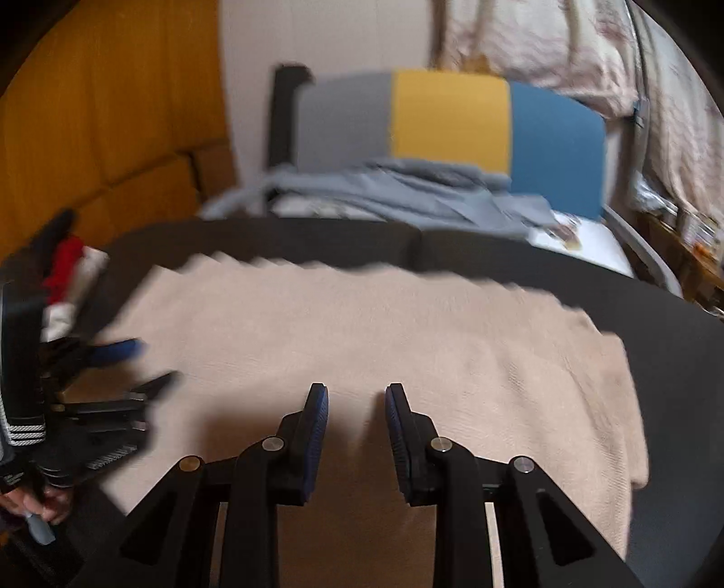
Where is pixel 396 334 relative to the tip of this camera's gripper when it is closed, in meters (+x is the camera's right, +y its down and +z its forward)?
(0.027, -0.023, 0.063)

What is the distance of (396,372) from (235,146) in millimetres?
1582

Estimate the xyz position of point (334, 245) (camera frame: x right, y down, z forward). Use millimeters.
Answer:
(-31, -98, 381)

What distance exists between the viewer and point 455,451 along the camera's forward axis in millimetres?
72

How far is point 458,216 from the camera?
598mm

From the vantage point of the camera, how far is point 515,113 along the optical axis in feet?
1.92

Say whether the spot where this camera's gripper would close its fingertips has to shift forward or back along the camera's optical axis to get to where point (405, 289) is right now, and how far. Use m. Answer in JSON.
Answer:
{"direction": "forward", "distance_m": 0.096}

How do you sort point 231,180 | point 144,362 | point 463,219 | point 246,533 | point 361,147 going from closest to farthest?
point 246,533 → point 144,362 → point 463,219 → point 361,147 → point 231,180

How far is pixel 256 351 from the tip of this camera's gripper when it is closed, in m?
0.09

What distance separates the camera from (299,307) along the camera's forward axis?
0.721 ft

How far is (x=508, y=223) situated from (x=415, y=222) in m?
0.23

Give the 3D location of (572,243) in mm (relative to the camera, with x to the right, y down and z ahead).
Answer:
(551, -183, 532)

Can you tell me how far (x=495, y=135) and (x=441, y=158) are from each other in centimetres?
19.9

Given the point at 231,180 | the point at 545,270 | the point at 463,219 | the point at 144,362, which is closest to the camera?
the point at 144,362

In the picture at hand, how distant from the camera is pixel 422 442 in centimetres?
8.0

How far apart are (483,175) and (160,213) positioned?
1.21m

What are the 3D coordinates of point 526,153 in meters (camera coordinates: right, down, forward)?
(0.530, -0.504, 0.636)

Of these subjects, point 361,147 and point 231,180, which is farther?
point 231,180

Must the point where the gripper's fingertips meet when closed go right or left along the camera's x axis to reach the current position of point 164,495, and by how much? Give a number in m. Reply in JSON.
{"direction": "left", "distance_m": 0.052}

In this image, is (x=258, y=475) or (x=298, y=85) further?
(x=298, y=85)

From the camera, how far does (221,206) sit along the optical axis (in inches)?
26.33

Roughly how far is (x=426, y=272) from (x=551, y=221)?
52.9cm

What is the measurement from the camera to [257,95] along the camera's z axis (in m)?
0.99

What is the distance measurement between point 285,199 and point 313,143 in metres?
0.28

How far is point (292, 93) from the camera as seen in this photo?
0.85m

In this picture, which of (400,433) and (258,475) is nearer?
(258,475)

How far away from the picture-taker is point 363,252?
1.181 ft
